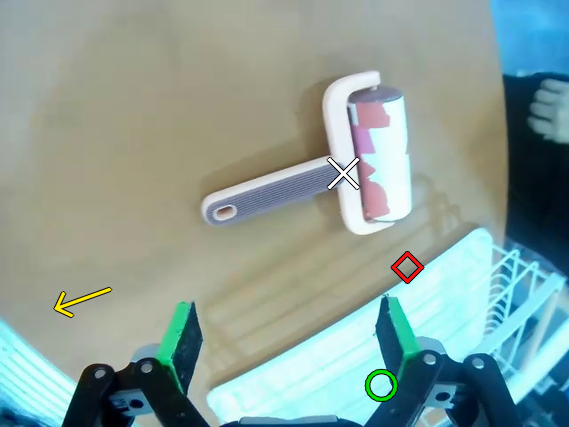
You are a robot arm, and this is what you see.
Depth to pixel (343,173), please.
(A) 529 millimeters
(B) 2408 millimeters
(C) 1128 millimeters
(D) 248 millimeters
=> (D) 248 millimeters
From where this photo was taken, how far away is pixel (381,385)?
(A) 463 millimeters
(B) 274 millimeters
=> (A) 463 millimeters
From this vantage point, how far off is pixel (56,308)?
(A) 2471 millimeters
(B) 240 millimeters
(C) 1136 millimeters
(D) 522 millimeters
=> (B) 240 millimeters
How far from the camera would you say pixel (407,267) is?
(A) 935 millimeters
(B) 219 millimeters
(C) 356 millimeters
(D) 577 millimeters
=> (C) 356 millimeters
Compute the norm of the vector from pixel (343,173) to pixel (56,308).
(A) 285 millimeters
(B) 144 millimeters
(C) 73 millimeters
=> (A) 285 millimeters
